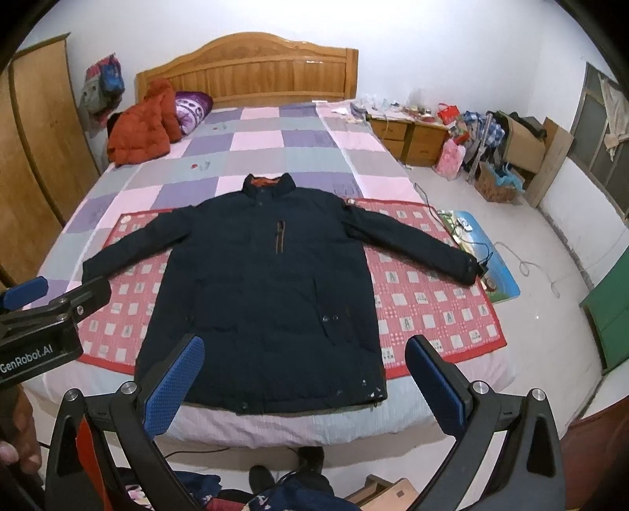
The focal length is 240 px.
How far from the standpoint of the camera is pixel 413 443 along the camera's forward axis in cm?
78.7

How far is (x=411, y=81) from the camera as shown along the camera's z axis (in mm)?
1724

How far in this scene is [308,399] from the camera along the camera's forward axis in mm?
475

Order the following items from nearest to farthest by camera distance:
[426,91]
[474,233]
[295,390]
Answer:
[295,390] → [474,233] → [426,91]

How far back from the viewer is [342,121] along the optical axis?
5.475 feet

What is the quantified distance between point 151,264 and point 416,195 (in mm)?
1203

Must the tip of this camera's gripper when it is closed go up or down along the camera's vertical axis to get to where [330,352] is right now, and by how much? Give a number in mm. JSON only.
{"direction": "down", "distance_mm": 175}

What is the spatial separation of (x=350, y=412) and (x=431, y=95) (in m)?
2.790

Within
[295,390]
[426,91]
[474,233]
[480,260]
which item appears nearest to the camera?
[295,390]

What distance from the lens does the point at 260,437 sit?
1.456ft

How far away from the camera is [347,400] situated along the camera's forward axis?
473 mm

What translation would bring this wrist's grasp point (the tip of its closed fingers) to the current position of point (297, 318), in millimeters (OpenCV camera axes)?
(-32, 102, 481)

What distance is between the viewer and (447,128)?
1918mm

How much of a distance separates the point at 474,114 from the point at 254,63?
7.810ft

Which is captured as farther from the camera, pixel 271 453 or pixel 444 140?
pixel 444 140

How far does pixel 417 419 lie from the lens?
19.15 inches

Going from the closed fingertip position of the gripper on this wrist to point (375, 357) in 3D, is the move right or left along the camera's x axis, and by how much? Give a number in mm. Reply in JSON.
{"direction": "right", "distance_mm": 163}

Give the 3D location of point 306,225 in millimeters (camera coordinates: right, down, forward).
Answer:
(-12, -138, 835)

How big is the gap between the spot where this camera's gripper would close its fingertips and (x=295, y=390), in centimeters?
43.1

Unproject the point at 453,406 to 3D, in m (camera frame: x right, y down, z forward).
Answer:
(0.051, 0.050, 0.063)

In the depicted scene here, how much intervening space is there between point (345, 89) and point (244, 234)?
73.94 inches

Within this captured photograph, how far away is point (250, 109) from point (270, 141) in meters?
0.767

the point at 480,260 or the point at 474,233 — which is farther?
the point at 474,233

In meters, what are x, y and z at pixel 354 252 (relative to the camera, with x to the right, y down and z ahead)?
(0.144, -0.040, 0.767)

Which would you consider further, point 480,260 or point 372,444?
point 480,260

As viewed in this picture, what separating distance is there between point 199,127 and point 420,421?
7.107 feet

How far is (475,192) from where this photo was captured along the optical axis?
211.0cm
